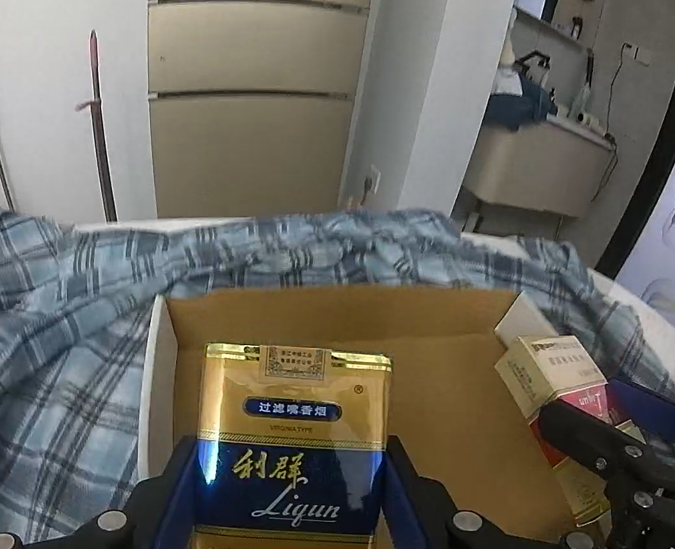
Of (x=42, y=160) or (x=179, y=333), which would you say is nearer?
(x=179, y=333)

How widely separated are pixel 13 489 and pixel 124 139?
1461 mm

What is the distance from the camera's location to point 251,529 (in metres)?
0.09

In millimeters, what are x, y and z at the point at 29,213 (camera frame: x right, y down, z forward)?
(-1254, -319, 1278)

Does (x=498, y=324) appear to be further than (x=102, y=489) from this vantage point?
Yes

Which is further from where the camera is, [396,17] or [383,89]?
[383,89]

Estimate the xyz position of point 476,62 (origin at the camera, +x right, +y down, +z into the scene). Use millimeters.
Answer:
(452, -689, 1084)

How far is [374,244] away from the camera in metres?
0.33

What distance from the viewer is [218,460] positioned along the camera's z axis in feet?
0.30

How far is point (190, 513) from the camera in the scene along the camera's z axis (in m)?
0.08

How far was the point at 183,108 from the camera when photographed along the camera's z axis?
2.851 ft

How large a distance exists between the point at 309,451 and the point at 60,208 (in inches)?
67.09

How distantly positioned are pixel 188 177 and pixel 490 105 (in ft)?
3.32

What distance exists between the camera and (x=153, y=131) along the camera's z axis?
877 millimetres

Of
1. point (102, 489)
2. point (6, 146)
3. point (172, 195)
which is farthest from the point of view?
point (6, 146)

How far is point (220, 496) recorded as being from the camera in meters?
0.09

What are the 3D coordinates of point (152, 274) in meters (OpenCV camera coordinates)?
(-0.126, -0.003, 0.252)

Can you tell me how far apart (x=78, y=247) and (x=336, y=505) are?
282 mm

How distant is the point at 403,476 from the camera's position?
0.09 meters

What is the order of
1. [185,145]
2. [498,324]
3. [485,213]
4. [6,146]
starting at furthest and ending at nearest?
[485,213] > [6,146] > [185,145] > [498,324]

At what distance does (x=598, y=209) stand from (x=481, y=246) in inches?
73.69

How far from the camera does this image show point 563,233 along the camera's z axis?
6.516 feet

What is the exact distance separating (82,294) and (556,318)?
1.181 ft
